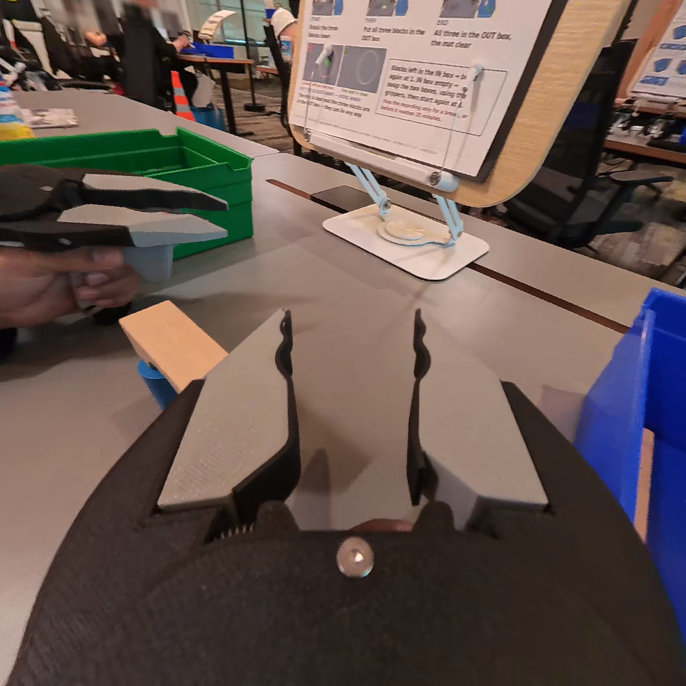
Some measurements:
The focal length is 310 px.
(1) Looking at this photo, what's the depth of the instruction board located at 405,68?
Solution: 30.7 cm.
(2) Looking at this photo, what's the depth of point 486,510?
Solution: 6.1 cm.
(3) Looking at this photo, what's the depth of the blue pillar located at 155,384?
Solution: 19.6 cm.
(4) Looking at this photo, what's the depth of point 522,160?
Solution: 26.1 cm.
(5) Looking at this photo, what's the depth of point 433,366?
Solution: 9.6 cm.
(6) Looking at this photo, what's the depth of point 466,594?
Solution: 4.5 cm.
